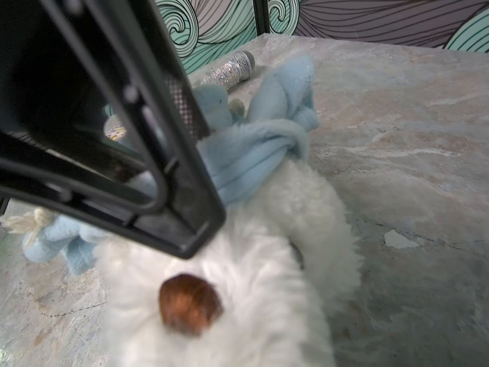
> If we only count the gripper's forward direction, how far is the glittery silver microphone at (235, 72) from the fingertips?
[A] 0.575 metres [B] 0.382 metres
B
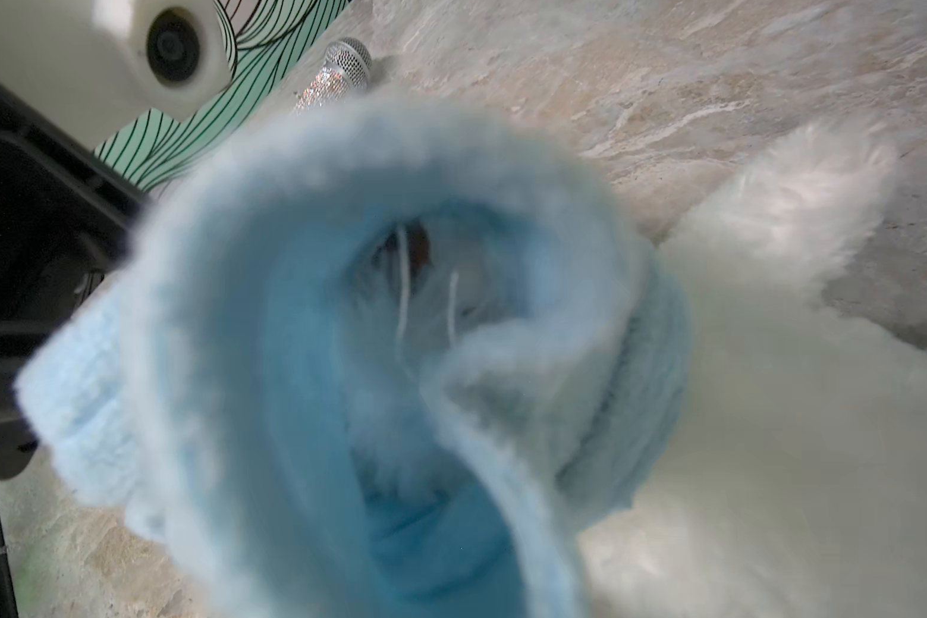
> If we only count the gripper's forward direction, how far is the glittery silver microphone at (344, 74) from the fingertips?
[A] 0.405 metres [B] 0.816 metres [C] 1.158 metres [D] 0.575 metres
A
